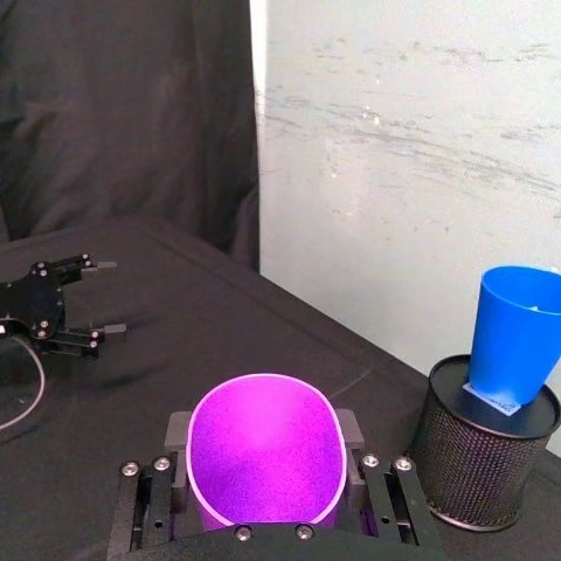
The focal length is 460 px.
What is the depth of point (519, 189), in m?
0.597
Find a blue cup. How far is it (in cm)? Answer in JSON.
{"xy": [507, 326], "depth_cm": 28.3}
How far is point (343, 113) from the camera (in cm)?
81.2
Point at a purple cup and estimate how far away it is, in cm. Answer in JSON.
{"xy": [267, 450], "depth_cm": 16.8}
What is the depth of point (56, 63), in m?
0.728
